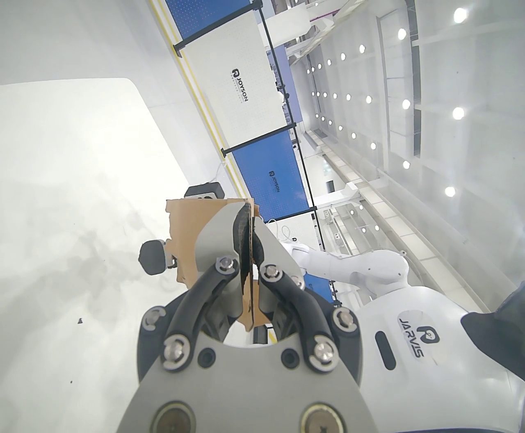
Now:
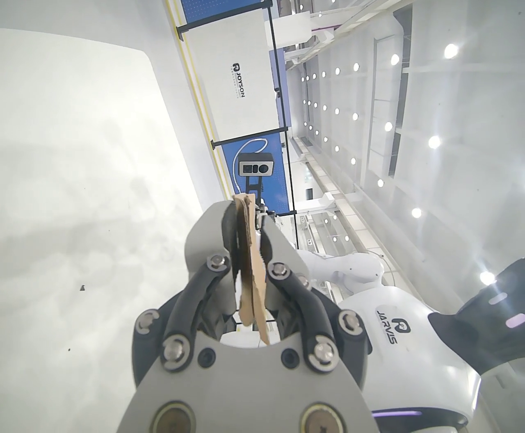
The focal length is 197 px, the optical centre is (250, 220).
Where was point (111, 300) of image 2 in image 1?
[113, 328]
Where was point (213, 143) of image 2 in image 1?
[223, 151]
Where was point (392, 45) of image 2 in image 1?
[396, 20]
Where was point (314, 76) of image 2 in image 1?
[320, 66]
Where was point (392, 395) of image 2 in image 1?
[420, 416]
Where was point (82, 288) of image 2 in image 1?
[80, 321]
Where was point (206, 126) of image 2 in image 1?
[214, 135]
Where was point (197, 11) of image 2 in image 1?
[190, 25]
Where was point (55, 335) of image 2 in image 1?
[55, 368]
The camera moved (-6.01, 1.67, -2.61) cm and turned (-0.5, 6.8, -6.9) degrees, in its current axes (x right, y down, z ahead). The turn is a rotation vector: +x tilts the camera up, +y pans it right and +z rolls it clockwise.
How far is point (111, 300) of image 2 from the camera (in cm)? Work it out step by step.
Same point in image 1: (113, 328)
Lens distortion: too large to triangulate
Estimated depth: about 32.3 cm
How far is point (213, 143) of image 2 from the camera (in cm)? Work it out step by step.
Same point in image 1: (223, 151)
Lens distortion: small
Corrected for the turn = (223, 151) rotated by (0.5, -6.8, 6.9) degrees = (208, 143)
Shift in x = 208 - 213 = -5 px, too small to triangulate
Estimated depth: about 301.8 cm
